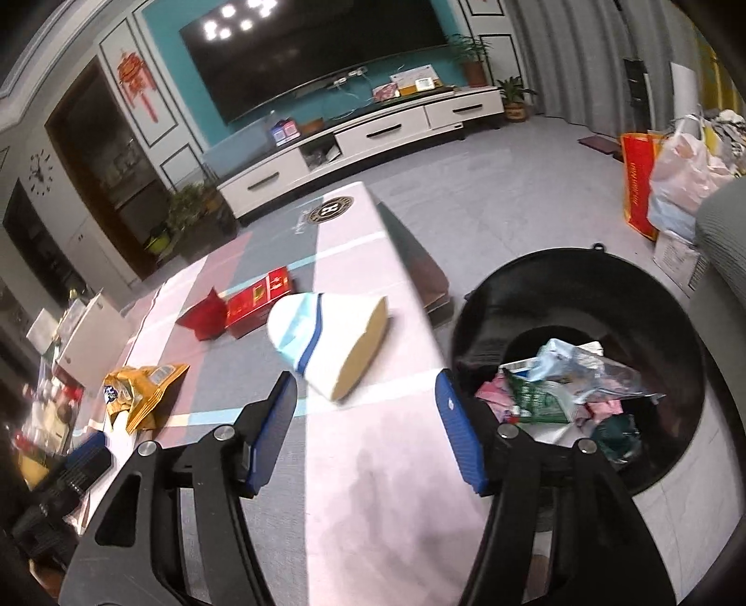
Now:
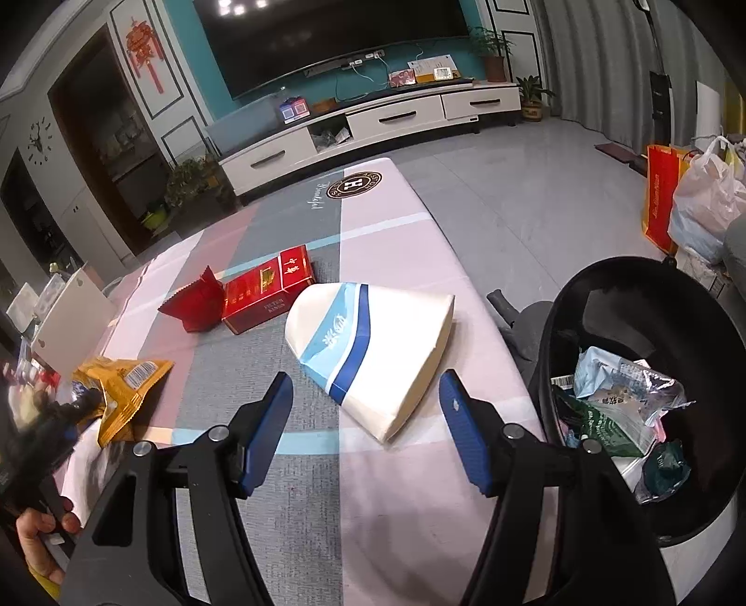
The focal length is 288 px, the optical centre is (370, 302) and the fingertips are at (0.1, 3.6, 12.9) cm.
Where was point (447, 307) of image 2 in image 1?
[376, 304]
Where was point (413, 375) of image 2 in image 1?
[348, 351]
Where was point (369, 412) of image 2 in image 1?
[321, 379]
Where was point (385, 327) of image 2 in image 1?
[333, 322]
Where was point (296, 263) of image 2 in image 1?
[279, 281]
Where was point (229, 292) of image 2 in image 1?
[230, 306]
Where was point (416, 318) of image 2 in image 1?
[352, 313]
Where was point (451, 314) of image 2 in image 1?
[383, 310]
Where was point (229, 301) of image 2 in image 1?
[230, 313]
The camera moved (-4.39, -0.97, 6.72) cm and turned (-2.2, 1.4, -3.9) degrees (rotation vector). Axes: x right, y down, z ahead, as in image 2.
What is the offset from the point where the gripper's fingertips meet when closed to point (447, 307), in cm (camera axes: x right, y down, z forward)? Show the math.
Match in image 1: (376, 304)
Lens distortion: small
Without the rotation = (376, 304) rotated by (2.2, -1.4, 3.9) degrees = (369, 293)
Shift in x = 369 - 447 = -78 px
Pixels from centre = 369 - 370 = -1 px
Depth = (focal length × move right - pixels from centre × move ahead) / shift = (288 × (-4.39) - (-1) × 6.72) / (-78) = (-1264.32 - (-6.72)) / (-78) = -1257.6 / (-78) = 16.1 cm
Right of the camera = (x - centre x) × depth / focal length = (447 - 370) × 16.1 / 288 = 4.3 cm
Down from the camera = (y - centre y) × depth / focal length = (307 - 302) × 16.1 / 288 = 0.3 cm
Offset = (right, down, depth) - fingertips = (4.3, 0.3, 16.1) - (0.1, 3.6, 12.9) = (4.2, -3.3, 3.2) cm
Is that point where the fingertips would close? no
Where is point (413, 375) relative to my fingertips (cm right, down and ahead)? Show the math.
Match in image 1: (348, 351)
Lens distortion: small
Without the rotation = (348, 351) rotated by (2.2, -1.4, 3.9) degrees = (338, 338)
Shift in x = 338 - 413 = -75 px
Pixels from centre = 338 - 370 = -32 px
Depth = (focal length × move right - pixels from centre × move ahead) / shift = (288 × (-4.39) - (-32) × 6.72) / (-75) = (-1264.32 - (-215.04)) / (-75) = -1049.28 / (-75) = 14.0 cm
Right of the camera = (x - centre x) × depth / focal length = (413 - 370) × 14.0 / 288 = 2.1 cm
Down from the camera = (y - centre y) × depth / focal length = (375 - 302) × 14.0 / 288 = 3.5 cm
Offset = (right, down, depth) - fingertips = (2.1, 3.5, 14.0) - (0.1, 3.6, 12.9) = (2.0, -0.1, 1.1) cm
Is that point where the fingertips would close? maybe
